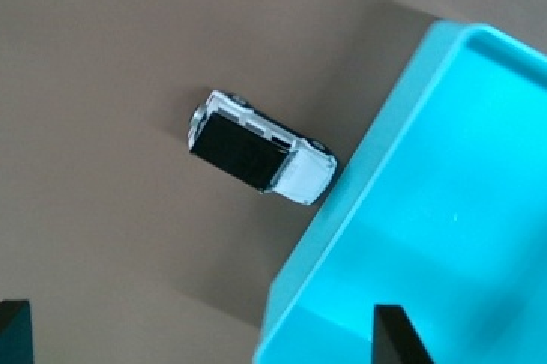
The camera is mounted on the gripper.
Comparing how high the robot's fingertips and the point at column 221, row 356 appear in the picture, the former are higher.
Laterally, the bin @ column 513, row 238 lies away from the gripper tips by 223 millimeters right.
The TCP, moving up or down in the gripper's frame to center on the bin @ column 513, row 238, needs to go 78 millimeters down.
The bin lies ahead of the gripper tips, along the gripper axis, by 281 millimeters.
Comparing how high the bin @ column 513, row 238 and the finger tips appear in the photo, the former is higher.
